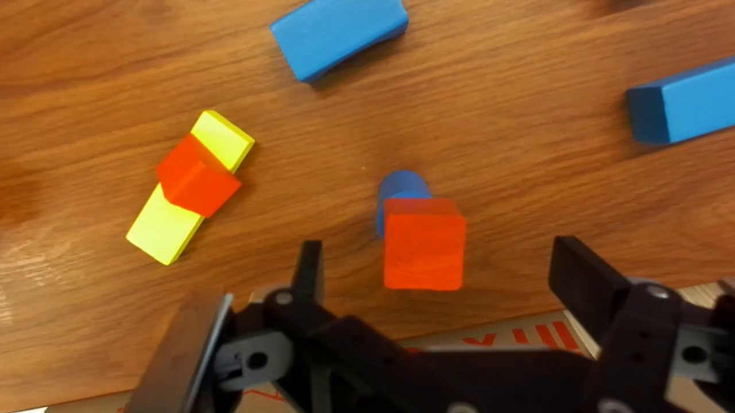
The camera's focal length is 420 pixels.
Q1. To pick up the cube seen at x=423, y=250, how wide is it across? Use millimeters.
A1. 27 millimeters or so.

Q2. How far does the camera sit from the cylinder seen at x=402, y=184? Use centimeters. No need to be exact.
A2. Roughly 19 centimeters from the viewpoint.

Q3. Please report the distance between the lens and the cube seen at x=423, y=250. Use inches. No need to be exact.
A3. Somewhere near 6 inches.

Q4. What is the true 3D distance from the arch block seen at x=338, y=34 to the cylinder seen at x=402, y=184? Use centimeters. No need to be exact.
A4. Approximately 7 centimeters.

